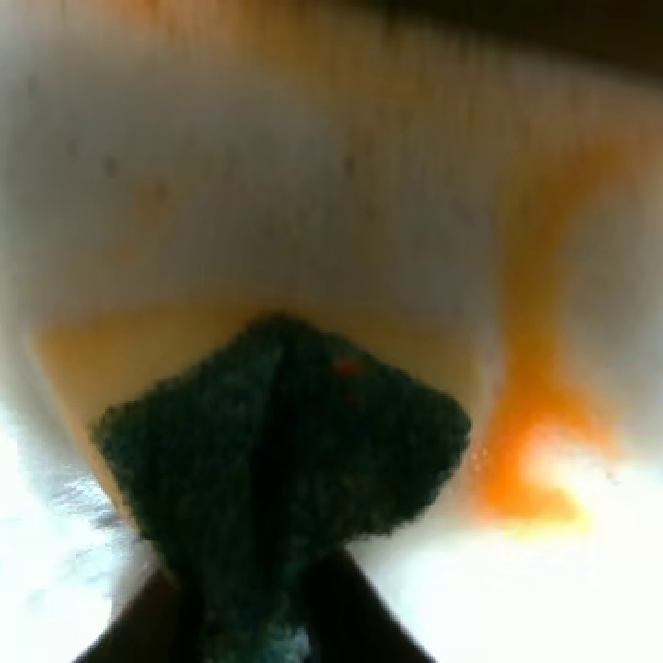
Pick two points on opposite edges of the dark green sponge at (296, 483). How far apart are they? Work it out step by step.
True span ≈ 4.2 cm
Opposite edges: (164, 563), (443, 394)
Span in the image = sqrt((443 - 164)^2 + (563 - 394)^2) = 326 px
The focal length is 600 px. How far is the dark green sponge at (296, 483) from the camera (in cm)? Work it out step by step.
Distance from the camera = focal length * true span / span in the image = 600 * 4.2 / 326 = 7.7 cm
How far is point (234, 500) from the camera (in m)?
0.07
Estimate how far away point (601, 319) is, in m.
0.08
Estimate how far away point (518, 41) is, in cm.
6.8
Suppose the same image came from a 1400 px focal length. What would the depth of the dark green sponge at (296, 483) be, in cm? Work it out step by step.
Distance from the camera = focal length * true span / span in the image = 1400 * 4.2 / 326 = 18.0 cm
